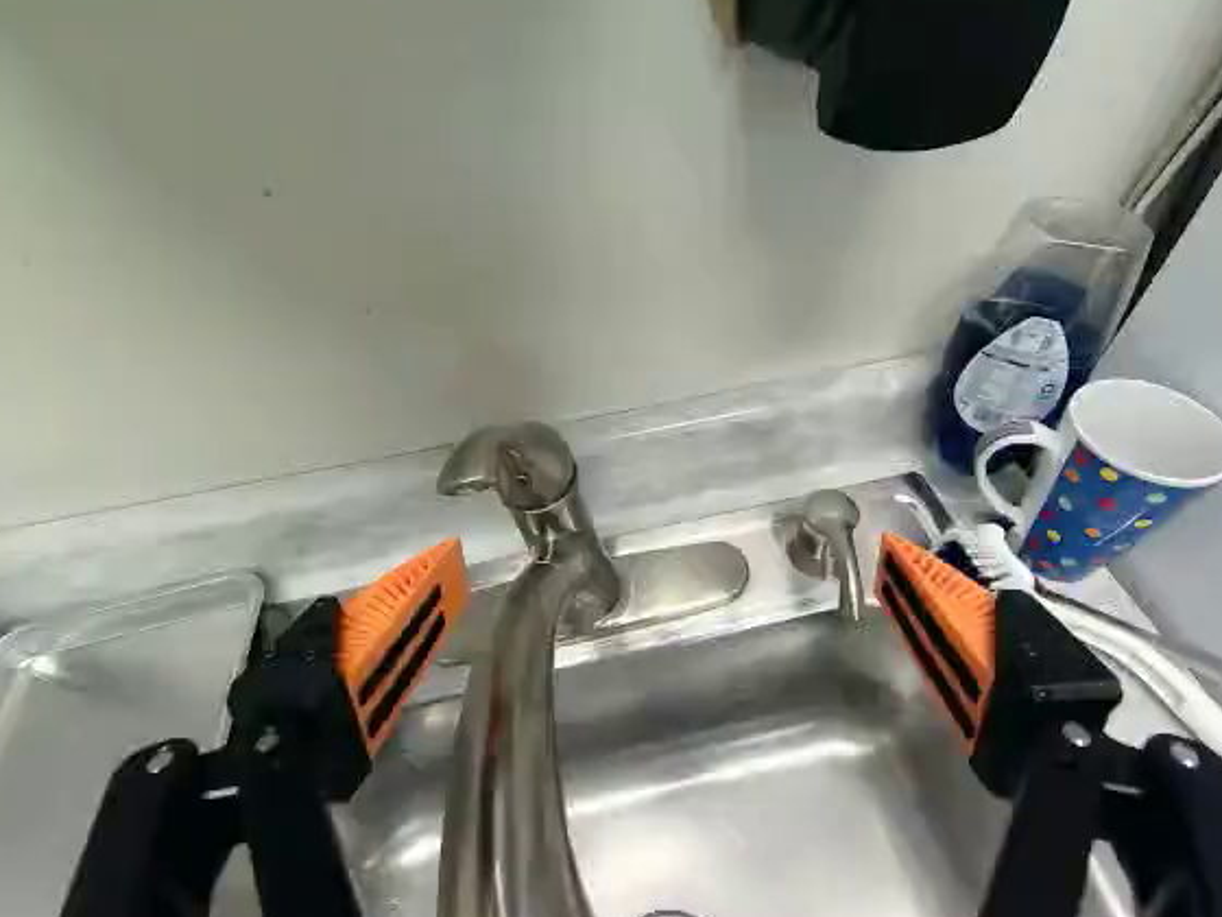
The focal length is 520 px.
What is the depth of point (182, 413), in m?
0.342
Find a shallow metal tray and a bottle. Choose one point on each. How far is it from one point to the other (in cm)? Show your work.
Shallow metal tray: at (114, 725), depth ≈ 37.8 cm
Bottle: at (1017, 376), depth ≈ 35.7 cm
Offset across the image ≈ 71.5 cm
Depth offset = 37.8 - 35.7 = 2.1 cm
Straight-line distance = √(offset across the image² + depth offset²) = √(71.5² + 2.1²) = 71.5 cm
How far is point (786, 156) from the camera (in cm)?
30.0
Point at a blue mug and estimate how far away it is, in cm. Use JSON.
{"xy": [1118, 501], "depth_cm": 31.3}
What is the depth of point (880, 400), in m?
0.440
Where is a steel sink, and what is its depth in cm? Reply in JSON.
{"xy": [756, 789], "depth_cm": 48.4}
